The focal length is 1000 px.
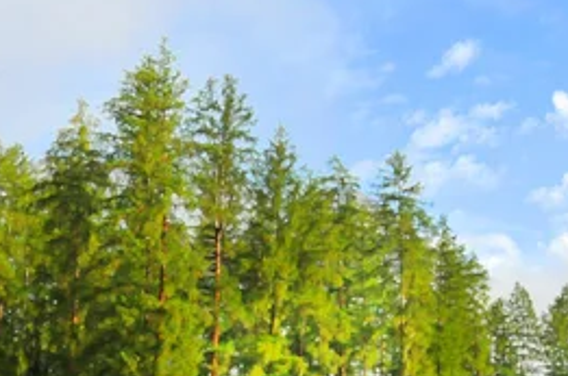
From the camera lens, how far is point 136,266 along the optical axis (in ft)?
139

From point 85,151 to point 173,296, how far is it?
452 inches

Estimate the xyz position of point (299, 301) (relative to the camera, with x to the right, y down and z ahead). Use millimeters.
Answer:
(760, 5827, 51317)

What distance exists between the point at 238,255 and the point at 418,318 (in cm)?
1862

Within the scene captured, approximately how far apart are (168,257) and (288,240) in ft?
33.4

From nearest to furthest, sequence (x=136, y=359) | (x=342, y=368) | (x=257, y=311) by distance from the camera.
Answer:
(x=136, y=359)
(x=257, y=311)
(x=342, y=368)

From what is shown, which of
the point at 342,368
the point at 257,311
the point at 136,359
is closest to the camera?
the point at 136,359

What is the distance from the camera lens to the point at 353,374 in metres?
61.6

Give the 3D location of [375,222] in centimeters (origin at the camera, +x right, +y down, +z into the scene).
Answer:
(579, 227, 6482)

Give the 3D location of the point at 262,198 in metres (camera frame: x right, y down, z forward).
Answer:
(-1.16, 0.59, 52.31)

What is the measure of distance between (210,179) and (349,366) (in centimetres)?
2088

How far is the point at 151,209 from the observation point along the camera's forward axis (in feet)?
140

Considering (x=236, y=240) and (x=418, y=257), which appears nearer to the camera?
(x=236, y=240)

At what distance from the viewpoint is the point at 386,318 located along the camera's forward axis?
212 feet

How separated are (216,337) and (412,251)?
2366 centimetres

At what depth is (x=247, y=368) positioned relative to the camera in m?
50.1

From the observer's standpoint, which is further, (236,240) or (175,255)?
(236,240)

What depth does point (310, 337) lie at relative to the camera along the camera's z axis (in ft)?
185

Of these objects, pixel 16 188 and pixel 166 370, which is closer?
pixel 166 370

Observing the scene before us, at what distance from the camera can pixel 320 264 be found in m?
54.1

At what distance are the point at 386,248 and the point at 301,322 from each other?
11540 millimetres

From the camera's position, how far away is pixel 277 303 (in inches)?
1975

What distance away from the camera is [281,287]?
50062 mm
